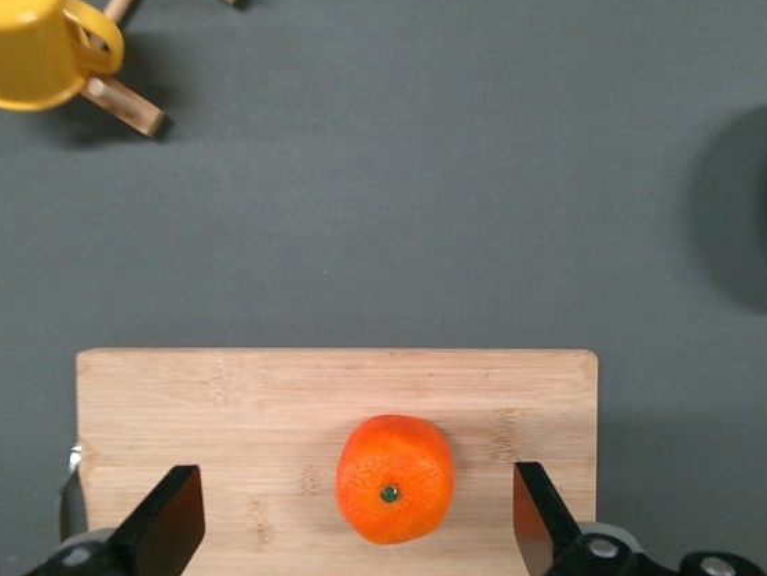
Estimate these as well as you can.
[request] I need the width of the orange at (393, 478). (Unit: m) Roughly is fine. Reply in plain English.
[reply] Something like 0.06 m.
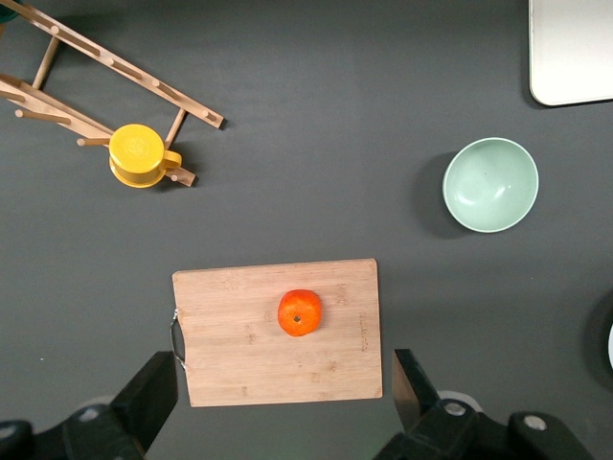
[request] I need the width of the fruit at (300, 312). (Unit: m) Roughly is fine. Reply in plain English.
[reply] Something like 0.07 m.
